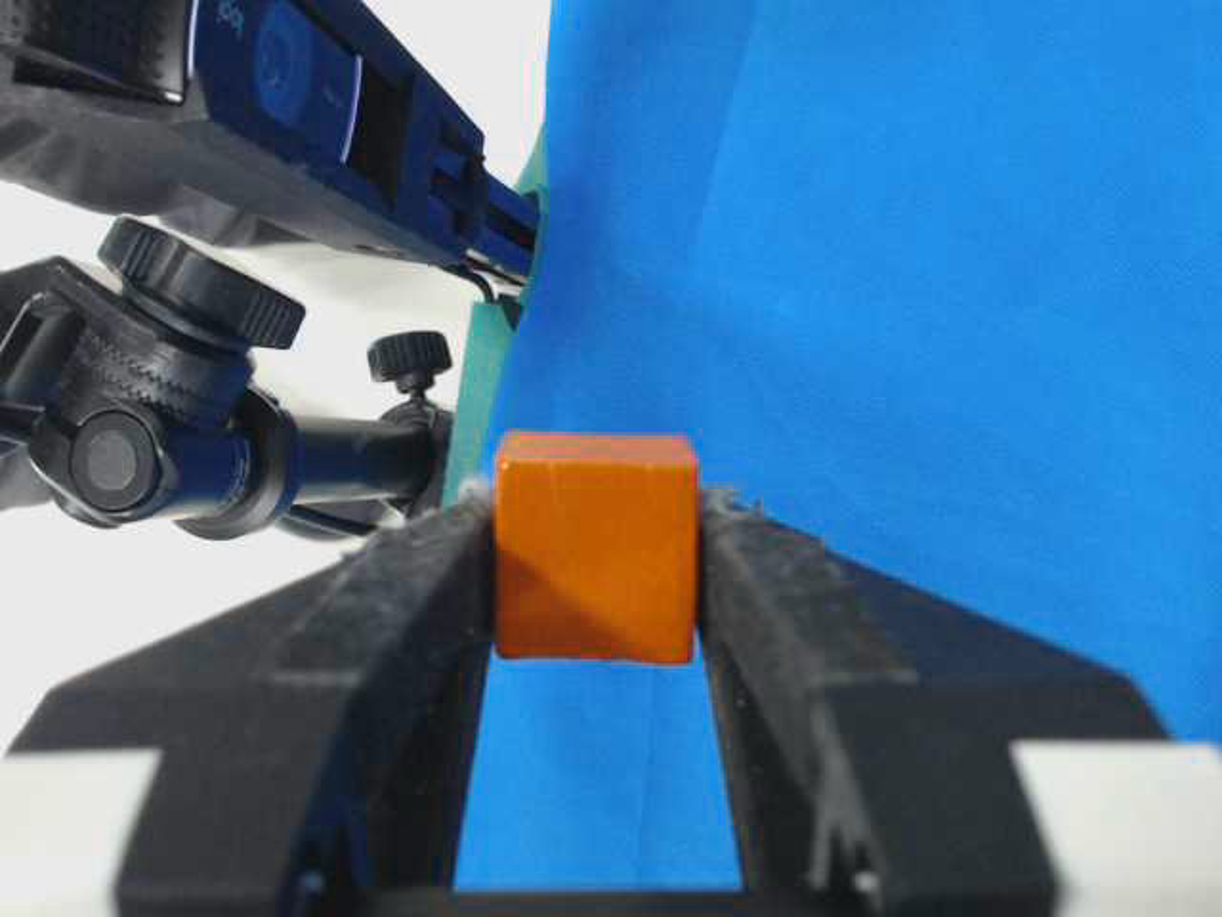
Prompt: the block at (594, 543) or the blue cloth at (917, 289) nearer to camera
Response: The block.

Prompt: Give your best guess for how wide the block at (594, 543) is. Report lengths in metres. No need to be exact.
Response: 0.02 m.

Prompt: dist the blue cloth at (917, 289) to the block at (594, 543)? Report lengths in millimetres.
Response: 248 mm.

